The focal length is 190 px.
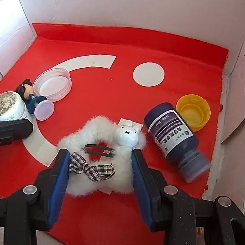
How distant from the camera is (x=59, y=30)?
21.3cm

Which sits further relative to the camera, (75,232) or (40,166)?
(40,166)

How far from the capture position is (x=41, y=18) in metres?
0.206

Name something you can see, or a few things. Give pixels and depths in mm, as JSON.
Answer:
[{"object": "fluffy white toy", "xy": [100, 155], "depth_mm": 118}, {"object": "box", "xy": [130, 5], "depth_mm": 160}]

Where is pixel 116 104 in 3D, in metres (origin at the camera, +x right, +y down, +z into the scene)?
(-0.006, -0.016, 0.168)

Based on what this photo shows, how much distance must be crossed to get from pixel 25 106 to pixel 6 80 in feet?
0.283

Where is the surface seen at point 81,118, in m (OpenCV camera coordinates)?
(-0.037, -0.003, 0.164)

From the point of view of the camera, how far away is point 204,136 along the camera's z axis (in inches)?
5.64

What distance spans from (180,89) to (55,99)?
0.122 meters

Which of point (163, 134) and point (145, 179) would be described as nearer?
point (145, 179)

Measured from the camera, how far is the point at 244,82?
0.123 m

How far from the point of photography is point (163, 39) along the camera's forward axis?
0.178 m

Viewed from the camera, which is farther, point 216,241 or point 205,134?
point 205,134

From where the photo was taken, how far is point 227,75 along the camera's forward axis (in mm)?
168

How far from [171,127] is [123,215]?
6.8 centimetres

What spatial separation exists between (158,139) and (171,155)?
0.015 metres

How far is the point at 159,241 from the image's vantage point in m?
0.104

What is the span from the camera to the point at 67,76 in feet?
0.612
